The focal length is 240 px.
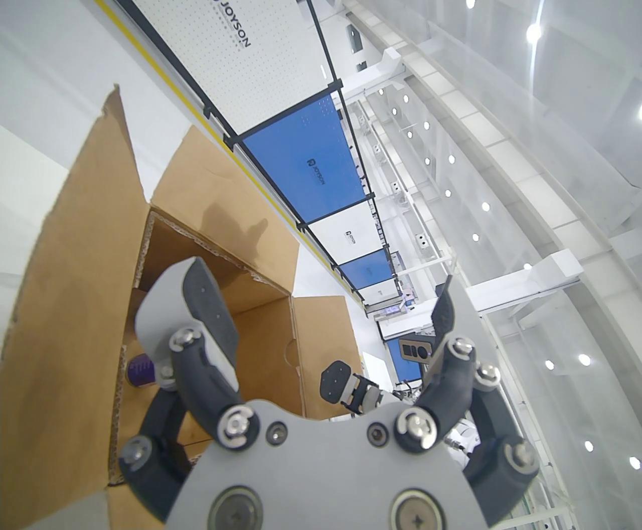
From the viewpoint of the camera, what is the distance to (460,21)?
4403 millimetres

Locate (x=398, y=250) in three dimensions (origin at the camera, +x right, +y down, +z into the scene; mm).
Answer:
(1936, -400, 6467)

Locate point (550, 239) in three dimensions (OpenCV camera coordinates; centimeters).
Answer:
(456.5, -52.8, 466.4)

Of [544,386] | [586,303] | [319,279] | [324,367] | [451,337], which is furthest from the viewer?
[544,386]

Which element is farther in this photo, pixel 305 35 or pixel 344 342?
pixel 305 35

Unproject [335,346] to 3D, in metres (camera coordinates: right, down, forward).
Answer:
(0.017, 0.147, 0.435)

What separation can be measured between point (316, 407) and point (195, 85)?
2489mm

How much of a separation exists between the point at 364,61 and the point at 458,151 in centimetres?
337.8

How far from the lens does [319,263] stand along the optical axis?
12.979ft

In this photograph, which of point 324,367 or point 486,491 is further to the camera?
point 324,367

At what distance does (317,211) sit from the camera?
10.942 feet

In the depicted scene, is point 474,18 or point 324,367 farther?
point 474,18

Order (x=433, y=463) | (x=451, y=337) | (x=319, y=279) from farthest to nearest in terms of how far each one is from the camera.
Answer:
(x=319, y=279), (x=451, y=337), (x=433, y=463)

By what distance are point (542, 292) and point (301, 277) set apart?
5167mm

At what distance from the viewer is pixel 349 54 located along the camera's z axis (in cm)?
582.8

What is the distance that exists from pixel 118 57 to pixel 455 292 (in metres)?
2.114

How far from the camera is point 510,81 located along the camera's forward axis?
413.6 cm

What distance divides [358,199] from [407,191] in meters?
3.876

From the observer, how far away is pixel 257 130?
2277 mm

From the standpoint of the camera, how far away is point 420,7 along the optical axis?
16.501ft

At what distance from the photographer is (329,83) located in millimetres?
2015

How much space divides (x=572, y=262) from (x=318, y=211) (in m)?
4.860

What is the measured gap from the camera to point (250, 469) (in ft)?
0.173
